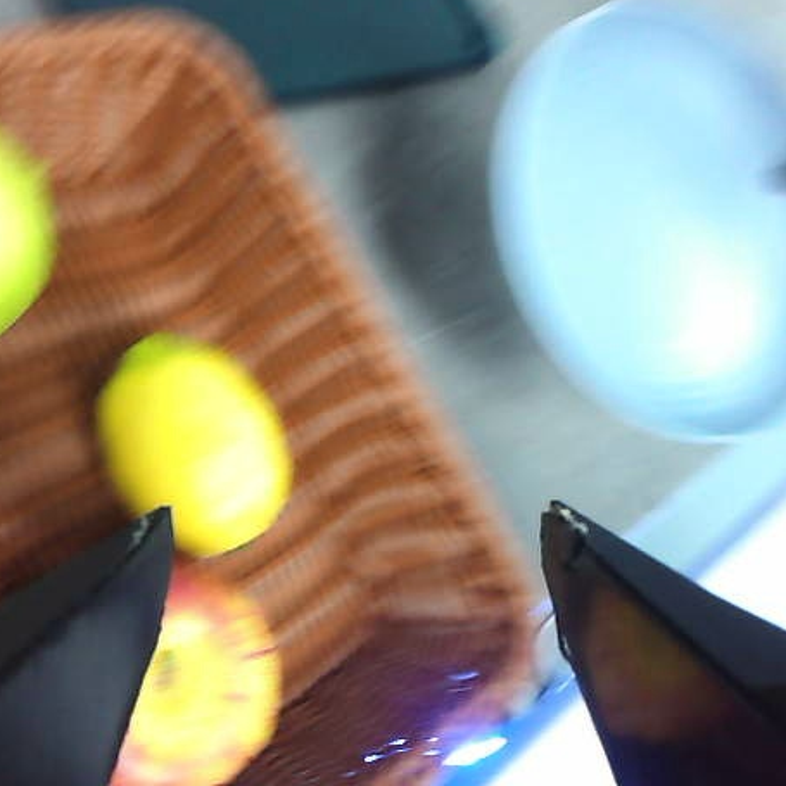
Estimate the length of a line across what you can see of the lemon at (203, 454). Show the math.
True size ≈ 7.6 cm
Edges: (117, 368), (271, 522)
Size in the image = √((271 - 117)² + (522 - 368)²) = 218 px
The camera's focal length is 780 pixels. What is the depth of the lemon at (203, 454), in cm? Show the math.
Distance from the camera = focal length × true size / size in the image = 780 × 7.6 / 218 = 27.2 cm
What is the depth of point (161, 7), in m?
0.391
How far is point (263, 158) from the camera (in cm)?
31.8
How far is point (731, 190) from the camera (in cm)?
42.6
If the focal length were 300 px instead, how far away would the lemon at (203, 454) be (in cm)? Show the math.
Distance from the camera = focal length × true size / size in the image = 300 × 7.6 / 218 = 10.5 cm
